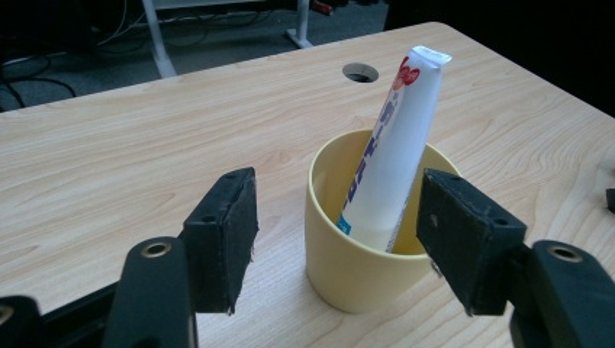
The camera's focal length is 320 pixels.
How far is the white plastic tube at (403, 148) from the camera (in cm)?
16.3
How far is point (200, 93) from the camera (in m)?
0.360
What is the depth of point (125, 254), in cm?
22.8
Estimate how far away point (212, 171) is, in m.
0.287
